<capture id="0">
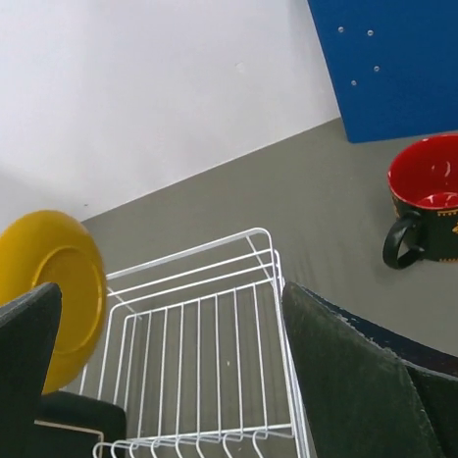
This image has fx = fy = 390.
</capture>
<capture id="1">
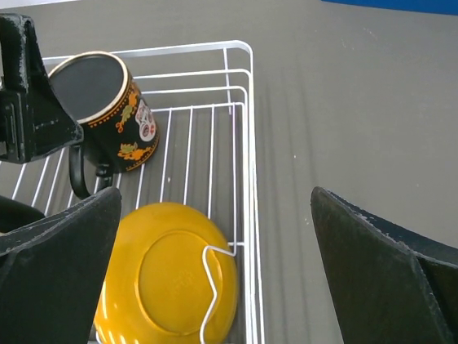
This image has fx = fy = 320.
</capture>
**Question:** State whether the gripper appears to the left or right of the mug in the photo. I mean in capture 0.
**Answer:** left

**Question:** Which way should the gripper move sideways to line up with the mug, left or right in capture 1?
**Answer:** left

